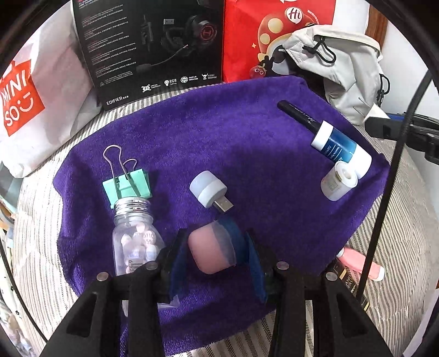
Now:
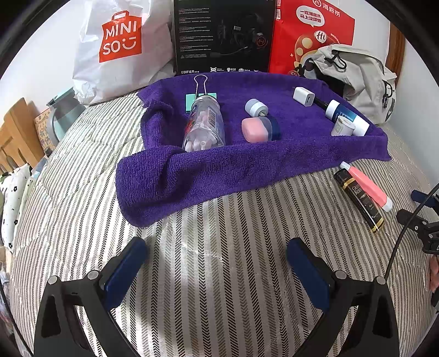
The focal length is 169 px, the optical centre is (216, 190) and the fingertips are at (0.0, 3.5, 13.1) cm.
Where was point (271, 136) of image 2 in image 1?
[235, 263]
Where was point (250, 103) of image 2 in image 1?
[198, 185]
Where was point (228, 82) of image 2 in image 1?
[163, 119]
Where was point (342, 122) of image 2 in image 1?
[340, 179]
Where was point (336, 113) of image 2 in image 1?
[329, 145]
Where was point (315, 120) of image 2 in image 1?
[299, 167]
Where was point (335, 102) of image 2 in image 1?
[327, 125]
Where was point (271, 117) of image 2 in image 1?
[231, 216]
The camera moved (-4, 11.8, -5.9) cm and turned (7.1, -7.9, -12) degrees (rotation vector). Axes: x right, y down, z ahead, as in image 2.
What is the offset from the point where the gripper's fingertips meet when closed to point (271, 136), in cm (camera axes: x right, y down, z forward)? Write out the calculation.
Match in image 1: (235, 263)
Lens distortion: small
Without the rotation = (235, 263) rotated by (-7.1, 7.9, 12) degrees = (242, 296)
Disparity in y = 296 - 136 = 160 px
Pixels from centre = 296 - 190 = 106 px
Depth = (focal length * move down - pixels from centre * move ahead) / disparity = (169 * 11.8 - 106 * (-5.9)) / 160 = (1994.2 - (-625.4)) / 160 = 2619.6 / 160 = 16.4 cm
Right of the camera ~ 5.8 cm
Down from the camera ~ -5.7 cm
From the fingertips = (right, down, depth) - fingertips = (5.8, -5.7, 16.4) - (0.0, 3.5, 13.1) = (5.8, -9.2, 3.3) cm
If I closed now, would that point be between the fingertips? no
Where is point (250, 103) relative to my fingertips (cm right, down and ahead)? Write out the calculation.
Match in image 1: (198, 185)
Lens distortion: too large to triangulate
Estimated depth ~ 18.5 cm
Right of the camera ~ 4.2 cm
Down from the camera ~ -10.6 cm
From the fingertips = (right, down, depth) - fingertips = (4.2, -10.6, 18.5) - (0.0, 3.5, 13.1) = (4.2, -14.1, 5.4) cm
If I closed now, would that point be between the fingertips? no
